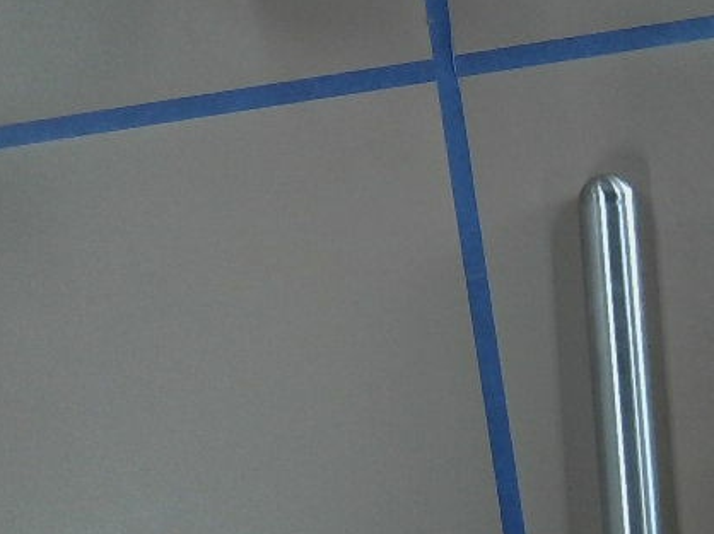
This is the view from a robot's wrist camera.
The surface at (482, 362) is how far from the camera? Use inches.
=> 14.0 in
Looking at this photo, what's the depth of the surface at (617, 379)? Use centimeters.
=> 33.6 cm
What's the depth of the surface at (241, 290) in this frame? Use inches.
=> 14.2 in
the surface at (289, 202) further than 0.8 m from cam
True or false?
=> false
